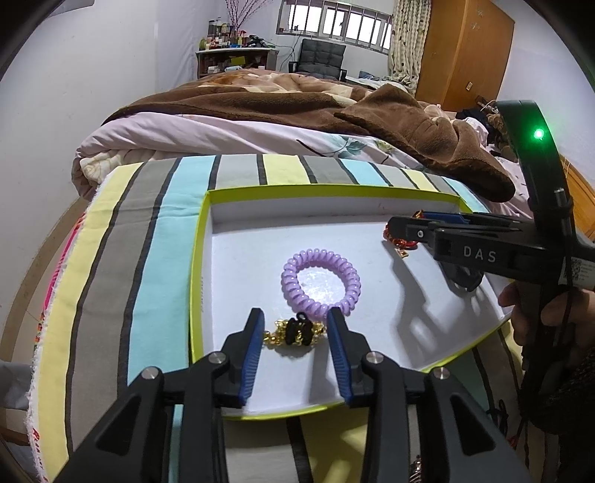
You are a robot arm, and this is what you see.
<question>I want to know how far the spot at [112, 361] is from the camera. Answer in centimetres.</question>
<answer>9.9 centimetres</answer>
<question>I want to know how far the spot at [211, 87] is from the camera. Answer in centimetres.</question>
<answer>50.2 centimetres</answer>
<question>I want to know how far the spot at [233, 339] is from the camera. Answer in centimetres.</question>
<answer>9.0 centimetres</answer>
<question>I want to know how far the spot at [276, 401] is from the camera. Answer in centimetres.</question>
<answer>10.6 centimetres</answer>
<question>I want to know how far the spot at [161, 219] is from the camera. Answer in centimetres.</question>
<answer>17.7 centimetres</answer>
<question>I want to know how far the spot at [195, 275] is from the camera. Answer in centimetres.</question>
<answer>11.7 centimetres</answer>
